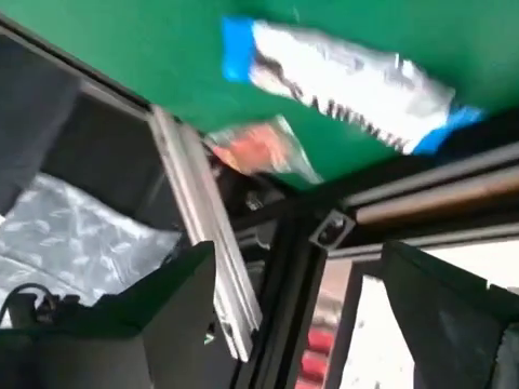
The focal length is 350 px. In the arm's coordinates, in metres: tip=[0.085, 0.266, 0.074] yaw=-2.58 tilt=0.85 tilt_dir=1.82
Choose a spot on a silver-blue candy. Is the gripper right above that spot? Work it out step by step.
Silver-blue candy: pixel (340, 80)
Spot straight below the gripper: (356, 97)
Offset right in the image ≈ -0.008 m
Offset up in the image ≈ 0.006 m
Image right, in the arm's axes = (cos(yaw), sin(yaw)) = (cos(-2.58), sin(-2.58)) = (-0.846, -0.533)
Image up, in the arm's axes = (-sin(yaw), cos(yaw)) = (0.533, -0.846)
Move = offset right × image right + offset up × image up = -0.008 × (-0.846, -0.533) + 0.006 × (0.533, -0.846) = (0.010, -0.001) m
Target = tip + move = (0.085, 0.266) + (0.010, -0.001) = (0.095, 0.265) m
Length of the move = √(0.010² + (-0.001)²) = 0.010 m
Lined up (within 0.02 m)? 0.010 < 0.02, so yes
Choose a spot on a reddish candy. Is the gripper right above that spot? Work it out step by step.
Reddish candy: pixel (260, 151)
Spot straight below the gripper: (356, 97)
Offset right in the image ≈ -0.044 m
Offset up in the image ≈ -0.076 m
Image right, in the arm's axes = (cos(yaw), sin(yaw)) = (cos(-2.58), sin(-2.58)) = (-0.846, -0.533)
Image up, in the arm's axes = (-sin(yaw), cos(yaw)) = (0.533, -0.846)
Move = offset right × image right + offset up × image up = -0.044 × (-0.846, -0.533) + (-0.076) × (0.533, -0.846) = (-0.003, 0.088) m
Target = tip + move = (0.085, 0.266) + (-0.003, 0.088) = (0.082, 0.354) m
Length of the move = √((-0.003)² + 0.088²) = 0.088 m
Lined up (within 0.02 m)? 0.088 ≥ 0.02, so no
